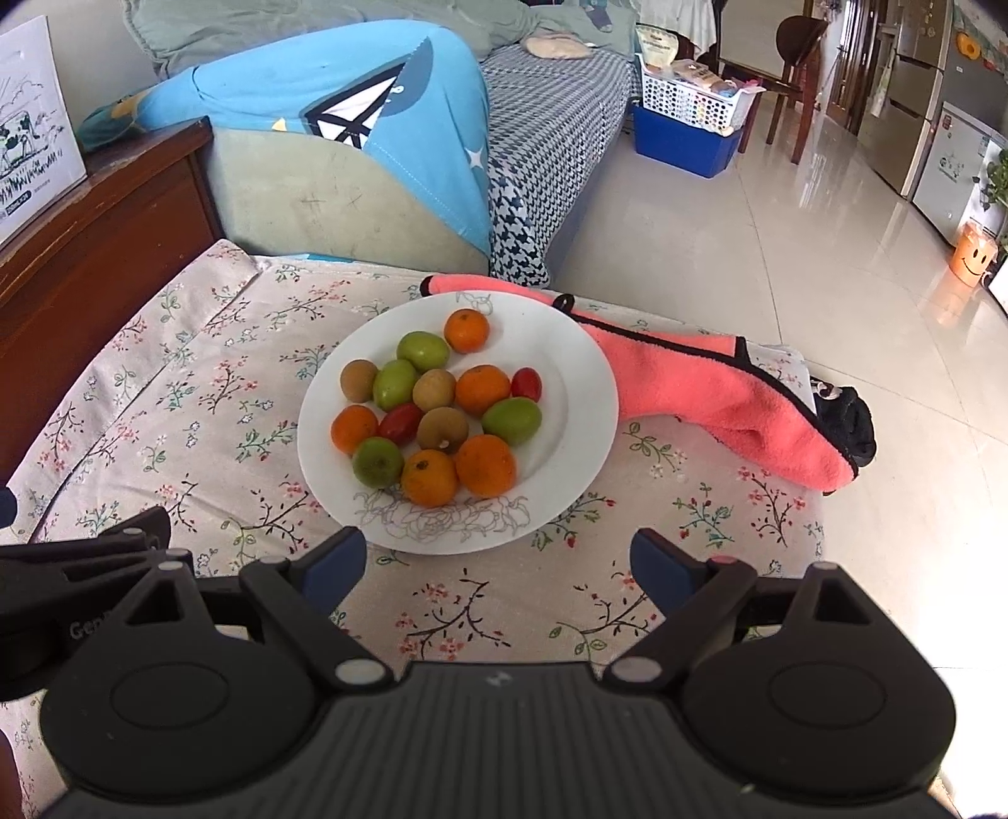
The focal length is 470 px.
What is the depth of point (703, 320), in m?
0.906
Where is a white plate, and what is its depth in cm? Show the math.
Location: (530, 334)
Endpoints: (297, 439), (617, 406)
Size in the image = √((617 - 297)² + (439 - 406)²) = 322 px
True size ≈ 20.7 cm
Depth = focal length × true size / size in the image = 470 × 20.7 / 322 = 30.2 cm
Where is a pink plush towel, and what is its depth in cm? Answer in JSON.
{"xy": [701, 379], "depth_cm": 27.7}
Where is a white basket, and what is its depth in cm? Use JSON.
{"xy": [680, 101], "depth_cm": 126.2}
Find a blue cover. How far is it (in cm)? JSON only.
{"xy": [394, 89], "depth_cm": 30.4}
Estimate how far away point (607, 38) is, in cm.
126.4
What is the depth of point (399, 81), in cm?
29.8
